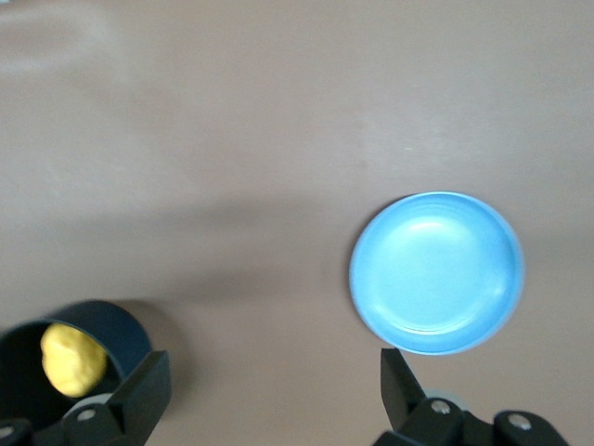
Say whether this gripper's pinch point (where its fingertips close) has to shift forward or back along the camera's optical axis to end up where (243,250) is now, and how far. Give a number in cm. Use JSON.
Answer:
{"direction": "forward", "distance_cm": 29.2}

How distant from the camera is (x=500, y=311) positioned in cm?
42.8

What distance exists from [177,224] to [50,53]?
0.859 feet

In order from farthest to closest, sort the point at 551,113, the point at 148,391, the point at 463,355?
the point at 463,355 > the point at 551,113 > the point at 148,391

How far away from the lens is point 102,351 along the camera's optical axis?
18.01 inches

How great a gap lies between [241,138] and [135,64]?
0.521 feet

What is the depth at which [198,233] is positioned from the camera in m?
0.46

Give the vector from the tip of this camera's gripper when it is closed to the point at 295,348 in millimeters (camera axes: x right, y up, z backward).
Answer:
(6, -102, -304)

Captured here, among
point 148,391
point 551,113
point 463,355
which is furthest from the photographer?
point 463,355

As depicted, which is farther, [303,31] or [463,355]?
[463,355]

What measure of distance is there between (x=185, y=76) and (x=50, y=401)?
1.491 ft

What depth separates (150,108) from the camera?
442mm

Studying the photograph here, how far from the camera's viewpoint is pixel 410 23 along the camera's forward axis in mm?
416

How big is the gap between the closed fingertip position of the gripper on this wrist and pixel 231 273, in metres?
0.31

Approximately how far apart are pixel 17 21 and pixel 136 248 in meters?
0.31

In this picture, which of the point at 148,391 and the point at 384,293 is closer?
the point at 148,391

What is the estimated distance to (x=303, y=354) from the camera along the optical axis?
1.534ft

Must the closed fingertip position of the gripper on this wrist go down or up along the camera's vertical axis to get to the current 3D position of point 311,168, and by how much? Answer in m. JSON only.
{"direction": "up", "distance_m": 0.128}

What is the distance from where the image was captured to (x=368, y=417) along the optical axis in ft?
1.55

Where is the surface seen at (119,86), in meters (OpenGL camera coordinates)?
(-0.223, 0.170, -0.441)

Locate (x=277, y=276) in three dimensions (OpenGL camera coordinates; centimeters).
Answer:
(-2.7, -6.6, -45.7)

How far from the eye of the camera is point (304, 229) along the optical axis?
0.45 metres

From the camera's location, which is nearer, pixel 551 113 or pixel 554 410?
pixel 551 113

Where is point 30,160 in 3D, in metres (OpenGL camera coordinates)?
(-0.346, 0.083, -0.457)

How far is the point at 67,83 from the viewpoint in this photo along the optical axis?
1.457ft

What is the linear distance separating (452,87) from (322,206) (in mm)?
208

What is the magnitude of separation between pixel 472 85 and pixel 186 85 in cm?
34.3
